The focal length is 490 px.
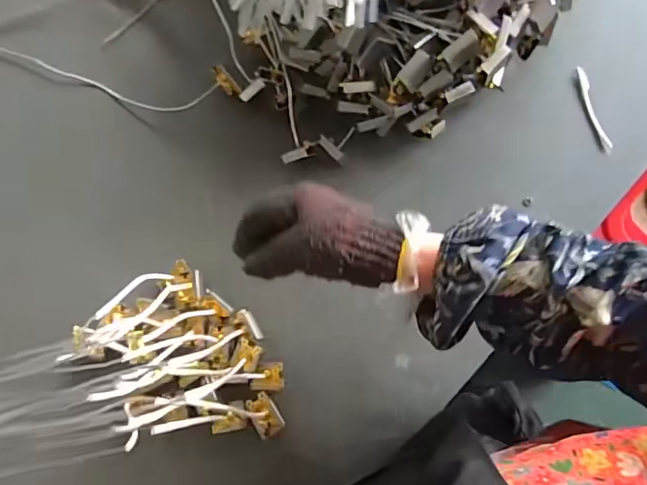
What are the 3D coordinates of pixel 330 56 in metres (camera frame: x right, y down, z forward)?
(0.008, -0.170, 0.461)

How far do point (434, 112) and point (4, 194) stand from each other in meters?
0.521

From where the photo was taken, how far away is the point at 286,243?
36.8cm

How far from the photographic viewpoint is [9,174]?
631mm

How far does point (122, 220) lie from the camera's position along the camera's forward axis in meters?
0.667

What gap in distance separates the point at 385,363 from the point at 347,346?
0.044 meters

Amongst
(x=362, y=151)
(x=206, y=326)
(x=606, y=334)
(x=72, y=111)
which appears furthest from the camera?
(x=72, y=111)

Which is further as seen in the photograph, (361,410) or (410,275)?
(361,410)

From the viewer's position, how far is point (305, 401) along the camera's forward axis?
51.6cm

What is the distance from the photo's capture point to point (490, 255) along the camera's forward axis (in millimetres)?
316

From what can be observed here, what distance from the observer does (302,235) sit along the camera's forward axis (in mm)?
361

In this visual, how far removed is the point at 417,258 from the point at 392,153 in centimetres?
24.6

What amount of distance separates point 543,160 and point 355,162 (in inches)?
8.17

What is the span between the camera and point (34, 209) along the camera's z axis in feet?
2.117

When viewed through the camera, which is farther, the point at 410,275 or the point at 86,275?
the point at 86,275

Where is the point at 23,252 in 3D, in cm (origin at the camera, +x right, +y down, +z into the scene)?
(-36.9, 1.3, 63.9)

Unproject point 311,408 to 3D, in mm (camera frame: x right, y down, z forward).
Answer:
(-11, 175, 513)

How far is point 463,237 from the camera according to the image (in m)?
0.334

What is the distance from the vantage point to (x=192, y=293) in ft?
1.633

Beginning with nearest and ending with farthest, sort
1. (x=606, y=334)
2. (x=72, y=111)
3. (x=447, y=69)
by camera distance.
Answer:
(x=606, y=334) < (x=447, y=69) < (x=72, y=111)

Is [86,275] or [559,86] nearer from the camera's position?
[559,86]

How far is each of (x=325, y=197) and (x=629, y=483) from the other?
0.823 ft

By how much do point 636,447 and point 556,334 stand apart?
11.7cm
